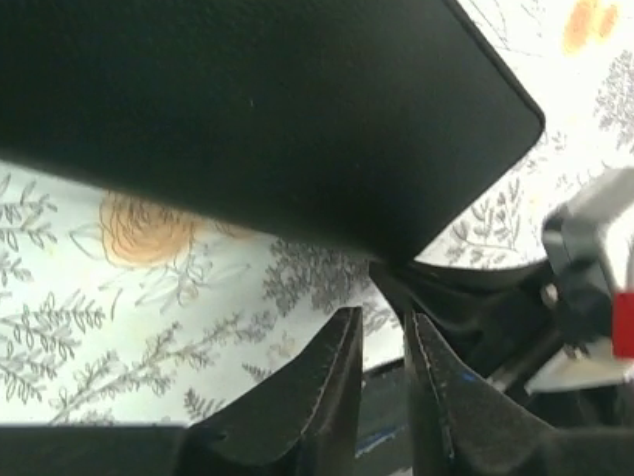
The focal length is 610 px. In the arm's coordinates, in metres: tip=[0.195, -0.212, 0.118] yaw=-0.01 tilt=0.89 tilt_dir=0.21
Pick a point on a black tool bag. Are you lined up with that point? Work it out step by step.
Black tool bag: pixel (230, 45)
Spot straight below the gripper: (177, 192)
Offset right in the picture ≈ 0.020 m
Offset up in the picture ≈ 0.044 m
Picture right, in the arm's axes = (cos(yaw), sin(yaw)) = (cos(-0.01), sin(-0.01)) = (1.000, -0.010)
Picture up, in the arm's axes = (-sin(yaw), cos(yaw)) = (0.010, 1.000)
Move = offset right × picture right + offset up × picture up = 0.020 × (1.000, -0.010) + 0.044 × (0.010, 1.000) = (0.020, 0.044) m
New position = tip + move = (0.195, -0.212) + (0.020, 0.044) = (0.215, -0.168) m
Length of the move = √(0.020² + 0.044²) = 0.048 m
Lined up (within 0.02 m)? 0.048 ≥ 0.02, so no
